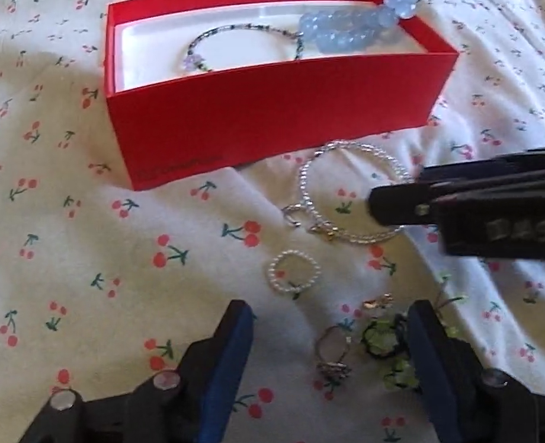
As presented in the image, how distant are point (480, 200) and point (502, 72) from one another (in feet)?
0.76

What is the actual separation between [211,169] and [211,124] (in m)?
0.03

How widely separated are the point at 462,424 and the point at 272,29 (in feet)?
0.68

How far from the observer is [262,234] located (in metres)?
0.17

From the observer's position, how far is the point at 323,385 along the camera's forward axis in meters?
0.14

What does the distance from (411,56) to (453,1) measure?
0.22 metres

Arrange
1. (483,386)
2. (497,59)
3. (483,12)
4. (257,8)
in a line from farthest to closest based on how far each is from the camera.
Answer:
(483,12) → (497,59) → (257,8) → (483,386)

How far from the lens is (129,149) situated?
0.15 m

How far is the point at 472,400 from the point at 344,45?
0.19m

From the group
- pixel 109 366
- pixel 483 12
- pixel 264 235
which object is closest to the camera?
pixel 109 366

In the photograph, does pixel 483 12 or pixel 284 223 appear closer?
pixel 284 223

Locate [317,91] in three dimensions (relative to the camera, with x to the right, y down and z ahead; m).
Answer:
(0.020, -0.059, 0.159)

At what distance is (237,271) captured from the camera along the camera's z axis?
153 mm

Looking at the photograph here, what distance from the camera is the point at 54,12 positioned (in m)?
0.24

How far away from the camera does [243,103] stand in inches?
5.91

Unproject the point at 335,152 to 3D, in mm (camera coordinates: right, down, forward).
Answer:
(33, -37, 191)

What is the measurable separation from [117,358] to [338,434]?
9.3 cm

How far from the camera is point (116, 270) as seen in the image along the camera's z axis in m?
0.15

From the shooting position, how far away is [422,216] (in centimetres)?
14.3

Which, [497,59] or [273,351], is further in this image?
[497,59]

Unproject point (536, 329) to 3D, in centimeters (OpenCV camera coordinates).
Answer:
(13.2, 5.7, 14.4)

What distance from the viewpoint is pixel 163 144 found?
0.501ft

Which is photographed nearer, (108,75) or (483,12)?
(108,75)
